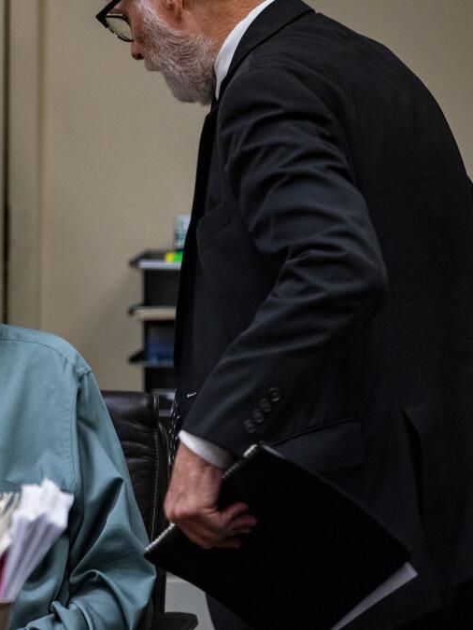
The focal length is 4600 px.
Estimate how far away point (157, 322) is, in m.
7.565
